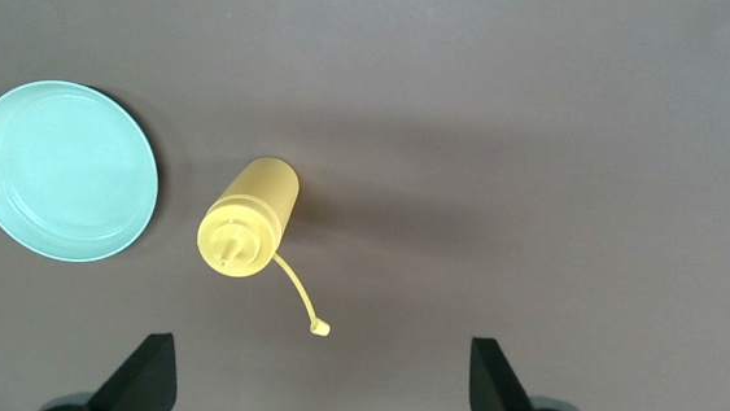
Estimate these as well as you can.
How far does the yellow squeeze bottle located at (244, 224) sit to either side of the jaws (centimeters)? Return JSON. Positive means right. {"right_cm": -8}
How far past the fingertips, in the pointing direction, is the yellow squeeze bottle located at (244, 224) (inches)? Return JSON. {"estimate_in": 9}
